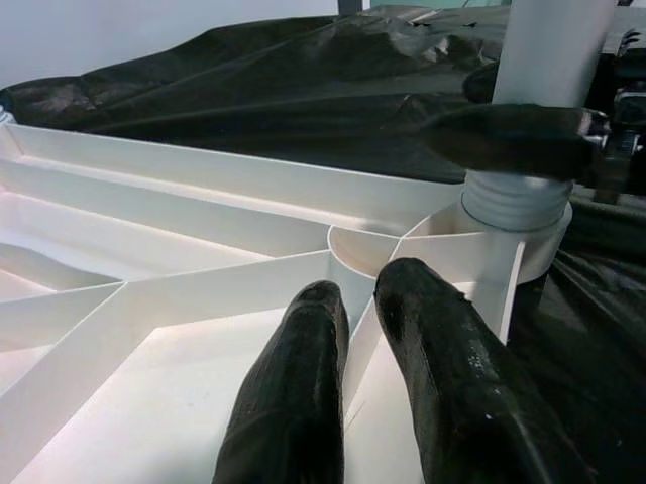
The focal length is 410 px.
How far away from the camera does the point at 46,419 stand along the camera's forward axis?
15.8cm

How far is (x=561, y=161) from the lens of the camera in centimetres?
15.8

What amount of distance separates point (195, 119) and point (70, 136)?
0.365 ft

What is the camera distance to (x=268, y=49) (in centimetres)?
51.1

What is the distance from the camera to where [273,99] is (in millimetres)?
414

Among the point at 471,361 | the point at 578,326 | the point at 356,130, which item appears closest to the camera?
the point at 471,361

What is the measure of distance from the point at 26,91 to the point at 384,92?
0.40 meters

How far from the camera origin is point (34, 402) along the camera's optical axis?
0.16 meters

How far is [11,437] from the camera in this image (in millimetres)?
150

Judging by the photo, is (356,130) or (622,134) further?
(356,130)

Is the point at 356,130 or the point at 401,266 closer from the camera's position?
the point at 401,266

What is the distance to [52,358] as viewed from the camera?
163 mm

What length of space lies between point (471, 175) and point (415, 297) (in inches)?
5.13

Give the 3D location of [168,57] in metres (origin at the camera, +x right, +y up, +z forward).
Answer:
(-0.219, 0.248, 0.545)

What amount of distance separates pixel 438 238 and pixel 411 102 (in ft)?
0.72

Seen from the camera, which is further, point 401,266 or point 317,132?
point 317,132

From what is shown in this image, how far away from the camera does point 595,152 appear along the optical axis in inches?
5.95

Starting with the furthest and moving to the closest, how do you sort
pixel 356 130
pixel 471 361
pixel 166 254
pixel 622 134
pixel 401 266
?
1. pixel 356 130
2. pixel 166 254
3. pixel 622 134
4. pixel 401 266
5. pixel 471 361

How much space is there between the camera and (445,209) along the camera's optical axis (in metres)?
0.21

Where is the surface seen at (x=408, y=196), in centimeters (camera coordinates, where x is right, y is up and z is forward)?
(4.2, 2.5, 21.9)

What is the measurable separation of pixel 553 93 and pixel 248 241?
17.1 cm

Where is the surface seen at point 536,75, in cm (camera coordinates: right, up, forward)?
(8.0, 6.5, 15.8)

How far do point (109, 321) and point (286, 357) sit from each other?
143 millimetres
